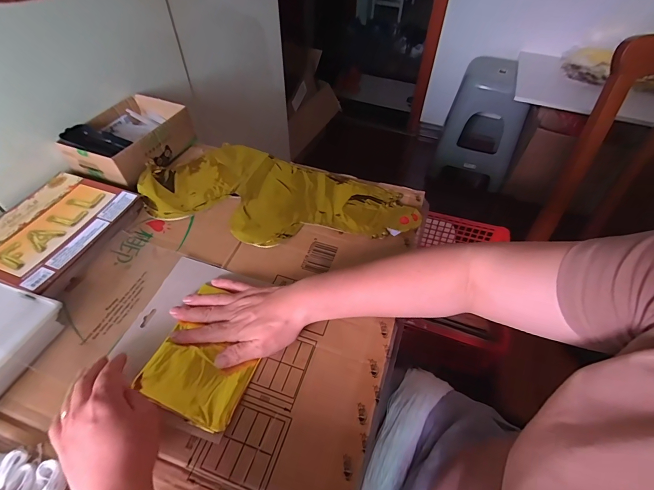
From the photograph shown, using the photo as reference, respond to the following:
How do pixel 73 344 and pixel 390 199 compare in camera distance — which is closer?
pixel 73 344

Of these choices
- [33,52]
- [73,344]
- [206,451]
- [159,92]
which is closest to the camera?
[206,451]

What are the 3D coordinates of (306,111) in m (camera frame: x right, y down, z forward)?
(-0.113, -0.744, 1.903)

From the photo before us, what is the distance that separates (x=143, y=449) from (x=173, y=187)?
424 millimetres

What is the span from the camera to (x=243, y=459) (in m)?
0.339

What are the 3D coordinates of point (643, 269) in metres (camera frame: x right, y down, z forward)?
(0.216, 0.017, 0.233)

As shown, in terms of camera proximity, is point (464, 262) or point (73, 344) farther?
point (73, 344)

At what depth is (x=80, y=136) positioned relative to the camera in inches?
22.75

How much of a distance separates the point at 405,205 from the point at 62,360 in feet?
1.709

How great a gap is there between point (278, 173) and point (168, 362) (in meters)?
0.364

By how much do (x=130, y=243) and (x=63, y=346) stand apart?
0.166m

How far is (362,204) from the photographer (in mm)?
572

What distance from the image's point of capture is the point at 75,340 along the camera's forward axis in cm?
41.0

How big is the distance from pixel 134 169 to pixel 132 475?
1.514ft

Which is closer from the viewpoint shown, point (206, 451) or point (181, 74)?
point (206, 451)

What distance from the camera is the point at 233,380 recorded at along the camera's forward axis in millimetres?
384

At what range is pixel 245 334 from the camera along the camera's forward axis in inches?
15.44

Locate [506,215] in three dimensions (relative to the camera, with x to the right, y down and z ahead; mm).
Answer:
(1135, -185, 2166)

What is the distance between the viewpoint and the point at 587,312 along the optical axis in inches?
10.45

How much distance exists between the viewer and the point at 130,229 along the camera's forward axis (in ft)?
1.759

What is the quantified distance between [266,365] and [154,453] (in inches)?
5.46

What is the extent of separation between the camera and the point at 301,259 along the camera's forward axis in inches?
19.69

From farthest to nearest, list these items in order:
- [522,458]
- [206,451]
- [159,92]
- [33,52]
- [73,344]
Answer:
[159,92] > [33,52] > [73,344] > [206,451] > [522,458]
